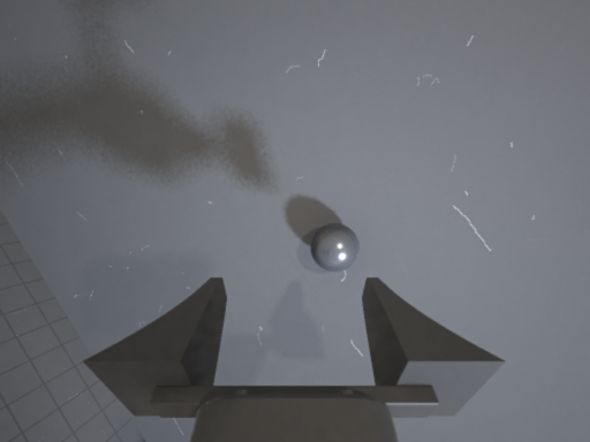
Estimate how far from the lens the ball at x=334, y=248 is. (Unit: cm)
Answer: Estimated at 19.5 centimetres.
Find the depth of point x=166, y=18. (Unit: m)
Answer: That's 0.262 metres.
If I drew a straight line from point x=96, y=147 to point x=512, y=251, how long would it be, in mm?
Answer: About 425 millimetres.
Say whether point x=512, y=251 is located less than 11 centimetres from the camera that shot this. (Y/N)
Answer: N
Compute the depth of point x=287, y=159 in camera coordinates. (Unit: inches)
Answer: Close to 9.4 inches.
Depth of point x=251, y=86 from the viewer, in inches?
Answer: Depth: 9.6 inches.
